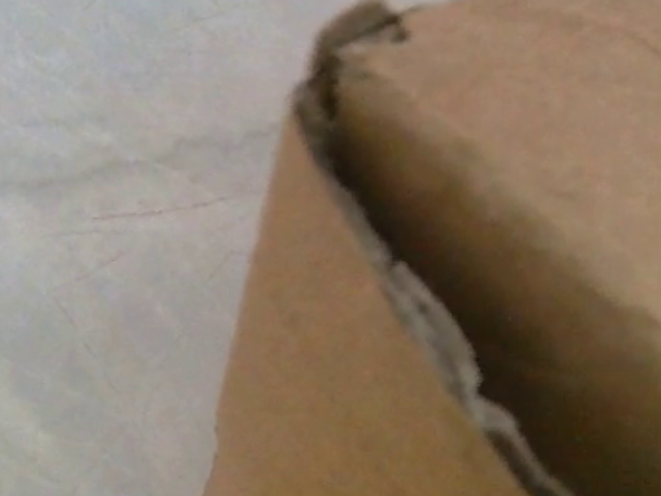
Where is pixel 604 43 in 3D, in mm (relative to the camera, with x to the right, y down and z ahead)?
(30, -22, 81)

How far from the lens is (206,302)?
0.583 feet

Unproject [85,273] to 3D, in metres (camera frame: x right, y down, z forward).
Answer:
(-0.055, 0.006, 0.172)

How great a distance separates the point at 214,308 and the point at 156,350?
0.02 meters

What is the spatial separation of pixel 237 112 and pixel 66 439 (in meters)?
0.09

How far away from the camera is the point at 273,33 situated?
0.22 meters

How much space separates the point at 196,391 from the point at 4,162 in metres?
0.07

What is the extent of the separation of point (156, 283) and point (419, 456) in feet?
0.41

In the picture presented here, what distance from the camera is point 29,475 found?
15.1cm

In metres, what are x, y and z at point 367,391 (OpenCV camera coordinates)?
(0.003, 0.012, 0.064)

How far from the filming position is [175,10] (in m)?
0.21

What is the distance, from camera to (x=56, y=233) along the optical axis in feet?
0.57

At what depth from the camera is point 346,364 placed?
0.07 m

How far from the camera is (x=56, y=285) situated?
0.17 metres

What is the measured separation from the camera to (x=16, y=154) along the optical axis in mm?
179

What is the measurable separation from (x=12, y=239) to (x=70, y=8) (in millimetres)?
67

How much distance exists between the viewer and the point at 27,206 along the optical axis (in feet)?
0.57

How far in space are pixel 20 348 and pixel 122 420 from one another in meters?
0.03
